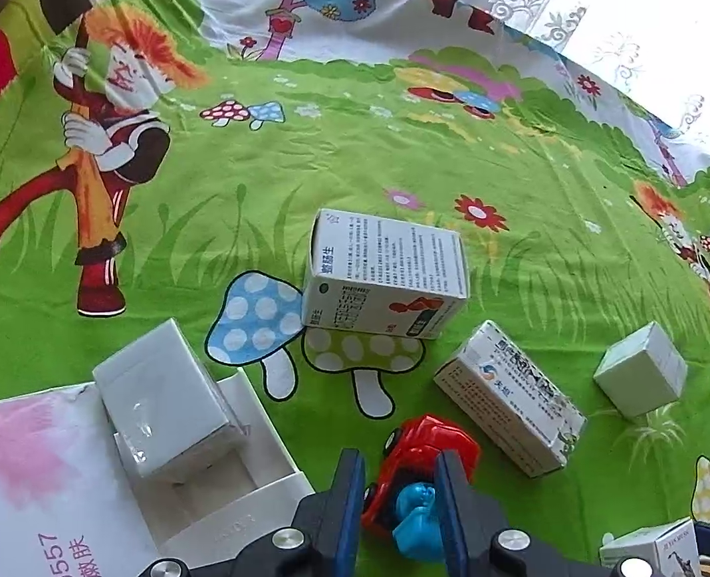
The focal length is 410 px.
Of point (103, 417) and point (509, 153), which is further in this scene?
point (509, 153)

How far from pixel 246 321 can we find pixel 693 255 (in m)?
0.502

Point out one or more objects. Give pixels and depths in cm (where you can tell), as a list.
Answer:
- red toy car (429, 452)
- white open tray (230, 492)
- green cartoon cloth (536, 213): 30.0 cm

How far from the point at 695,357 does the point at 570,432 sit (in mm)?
221

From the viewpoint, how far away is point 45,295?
157 millimetres

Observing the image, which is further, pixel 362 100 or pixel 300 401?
pixel 362 100

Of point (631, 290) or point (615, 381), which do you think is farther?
point (631, 290)

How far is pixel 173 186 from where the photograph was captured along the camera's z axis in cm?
22.5

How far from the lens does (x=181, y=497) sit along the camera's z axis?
0.435ft

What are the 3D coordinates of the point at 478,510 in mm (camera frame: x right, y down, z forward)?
(28, 50, 80)

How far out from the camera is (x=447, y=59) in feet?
1.469

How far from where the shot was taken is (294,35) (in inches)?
15.28

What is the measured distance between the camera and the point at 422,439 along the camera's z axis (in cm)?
13.9

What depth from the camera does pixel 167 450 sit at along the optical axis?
0.103m

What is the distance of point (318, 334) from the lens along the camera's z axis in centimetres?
19.0

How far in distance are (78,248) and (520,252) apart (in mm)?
273

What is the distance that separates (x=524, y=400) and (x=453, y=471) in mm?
85

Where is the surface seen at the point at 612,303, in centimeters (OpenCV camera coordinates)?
(19.2, 0.5, 26.5)
